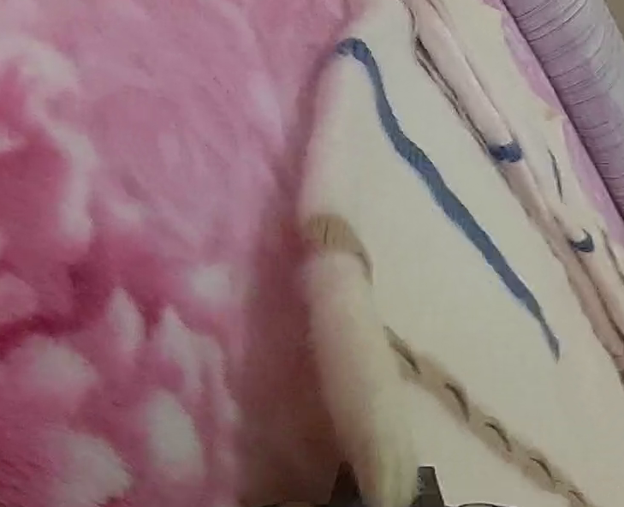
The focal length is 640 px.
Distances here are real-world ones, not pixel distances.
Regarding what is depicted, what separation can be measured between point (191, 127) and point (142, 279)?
0.217ft

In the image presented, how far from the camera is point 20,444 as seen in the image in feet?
0.368

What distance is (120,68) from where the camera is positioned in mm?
187

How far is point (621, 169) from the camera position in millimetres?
831

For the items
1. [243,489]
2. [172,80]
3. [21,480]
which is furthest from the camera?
[172,80]

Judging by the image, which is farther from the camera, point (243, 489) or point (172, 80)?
point (172, 80)

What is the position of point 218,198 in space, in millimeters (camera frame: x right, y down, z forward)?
(-29, -17, 199)

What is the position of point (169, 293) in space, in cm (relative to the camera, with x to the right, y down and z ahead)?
(-3.7, 1.0, 16.2)

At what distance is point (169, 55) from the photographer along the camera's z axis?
21.2 centimetres

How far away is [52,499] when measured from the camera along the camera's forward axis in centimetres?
11.2

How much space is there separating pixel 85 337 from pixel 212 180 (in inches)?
3.12

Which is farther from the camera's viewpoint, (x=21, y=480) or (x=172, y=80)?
(x=172, y=80)

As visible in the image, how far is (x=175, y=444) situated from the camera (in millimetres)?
141

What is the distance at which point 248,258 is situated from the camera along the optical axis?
0.198 metres

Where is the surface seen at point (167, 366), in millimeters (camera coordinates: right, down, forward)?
(-35, 26, 150)

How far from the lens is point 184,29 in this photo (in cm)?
22.6

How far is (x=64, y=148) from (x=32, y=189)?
0.059 ft

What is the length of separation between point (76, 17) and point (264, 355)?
0.389 feet

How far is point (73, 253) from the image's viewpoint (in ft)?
0.467

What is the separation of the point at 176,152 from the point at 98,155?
3.3cm

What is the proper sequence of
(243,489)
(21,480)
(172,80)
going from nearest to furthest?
(21,480), (243,489), (172,80)

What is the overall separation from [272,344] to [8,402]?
8.7 centimetres
